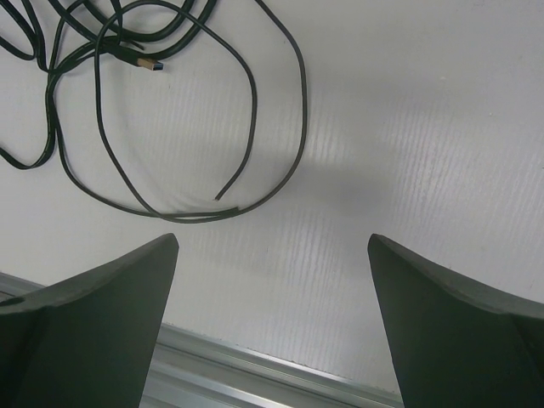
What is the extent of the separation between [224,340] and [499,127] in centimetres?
25.0

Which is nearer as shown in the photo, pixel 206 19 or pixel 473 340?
pixel 473 340

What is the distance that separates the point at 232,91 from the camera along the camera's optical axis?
0.23m

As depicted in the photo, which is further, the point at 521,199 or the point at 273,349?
the point at 273,349

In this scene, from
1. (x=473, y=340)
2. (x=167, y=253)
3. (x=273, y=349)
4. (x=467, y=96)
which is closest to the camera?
(x=473, y=340)

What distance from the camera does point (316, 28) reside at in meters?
0.21

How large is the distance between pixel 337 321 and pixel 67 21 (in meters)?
0.30

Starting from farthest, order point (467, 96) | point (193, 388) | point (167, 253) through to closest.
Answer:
point (193, 388) → point (467, 96) → point (167, 253)

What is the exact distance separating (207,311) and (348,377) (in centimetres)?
12.3

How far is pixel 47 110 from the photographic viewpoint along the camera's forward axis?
26.3 cm

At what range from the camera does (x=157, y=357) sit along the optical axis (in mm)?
296

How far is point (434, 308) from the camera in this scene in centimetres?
9.0

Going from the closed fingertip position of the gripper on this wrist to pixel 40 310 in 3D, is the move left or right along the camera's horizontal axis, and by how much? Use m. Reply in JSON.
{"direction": "left", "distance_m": 0.047}

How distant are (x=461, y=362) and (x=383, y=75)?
0.18 metres

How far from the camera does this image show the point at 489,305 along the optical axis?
0.241 ft

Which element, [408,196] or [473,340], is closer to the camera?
[473,340]

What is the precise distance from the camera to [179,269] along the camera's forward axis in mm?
270

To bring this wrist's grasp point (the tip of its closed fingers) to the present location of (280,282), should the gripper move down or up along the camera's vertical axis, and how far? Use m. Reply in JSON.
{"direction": "down", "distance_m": 0.039}

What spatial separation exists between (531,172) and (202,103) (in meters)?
0.22

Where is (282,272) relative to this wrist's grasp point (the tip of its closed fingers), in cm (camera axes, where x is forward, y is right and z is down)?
(10.1, 0.9, 3.1)

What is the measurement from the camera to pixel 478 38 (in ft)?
0.63

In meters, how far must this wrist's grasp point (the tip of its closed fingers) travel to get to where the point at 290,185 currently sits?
0.09

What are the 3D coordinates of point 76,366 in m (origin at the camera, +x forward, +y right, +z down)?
(0.077, -0.046, 0.037)

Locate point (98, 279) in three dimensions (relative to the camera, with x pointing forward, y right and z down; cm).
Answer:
(9.4, -5.0, 2.0)

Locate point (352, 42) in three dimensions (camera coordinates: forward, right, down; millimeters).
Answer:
(209, 50, -105)

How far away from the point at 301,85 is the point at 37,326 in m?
0.20

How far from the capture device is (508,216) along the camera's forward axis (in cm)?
20.7
